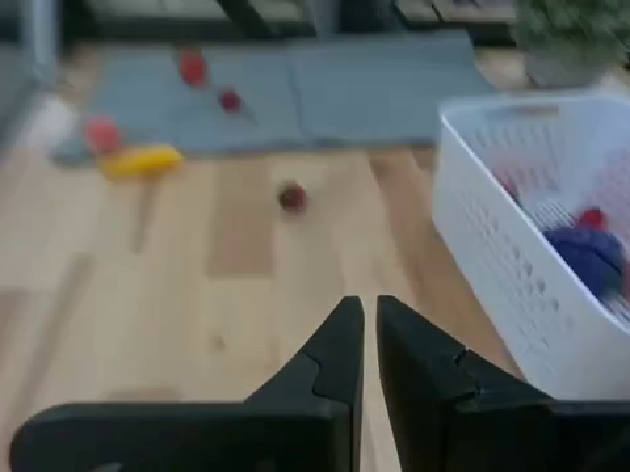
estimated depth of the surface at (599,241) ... 24.0 cm
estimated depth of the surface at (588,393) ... 18.9 cm
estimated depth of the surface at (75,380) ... 22.6 cm
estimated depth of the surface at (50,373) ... 22.8 cm
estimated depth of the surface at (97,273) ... 27.8 cm
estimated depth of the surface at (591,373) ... 18.0 cm
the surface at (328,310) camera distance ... 26.3 cm
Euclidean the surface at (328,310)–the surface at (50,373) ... 15.5 cm
